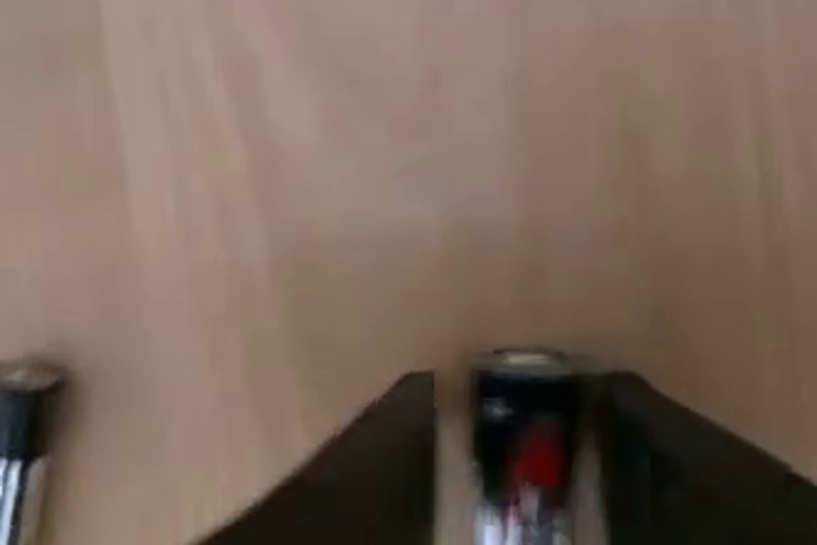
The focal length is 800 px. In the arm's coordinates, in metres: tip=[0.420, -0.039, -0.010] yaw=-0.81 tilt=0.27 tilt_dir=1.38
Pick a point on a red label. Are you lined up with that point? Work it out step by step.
Red label: at (526, 472)
Spot straight below the gripper: (534, 406)
Error right in the image ≈ 0.000 m
Error up in the image ≈ -0.003 m
Image right, in the arm's axes = (cos(yaw), sin(yaw)) = (cos(-0.81), sin(-0.81)) = (0.689, -0.724)
Image up, in the arm's axes = (-sin(yaw), cos(yaw)) = (0.724, 0.689)
Move = error right * image right + error up * image up = 0.000 * (0.689, -0.724) + (-0.003) * (0.724, 0.689) = (-0.002, -0.002) m
New position = tip + move = (0.420, -0.039) + (-0.002, -0.002) = (0.418, -0.041) m
Length of the move = sqrt((-0.002)^2 + (-0.002)^2) = 0.003 m
Lined up (within 0.02 m)? 0.003 < 0.02, so yes
